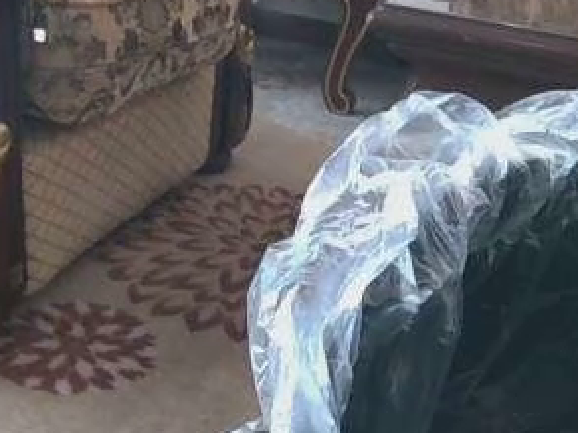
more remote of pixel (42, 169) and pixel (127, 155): pixel (127, 155)
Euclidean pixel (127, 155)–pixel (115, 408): 17.1 inches
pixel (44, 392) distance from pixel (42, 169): 11.1 inches
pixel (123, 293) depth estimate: 45.9 inches
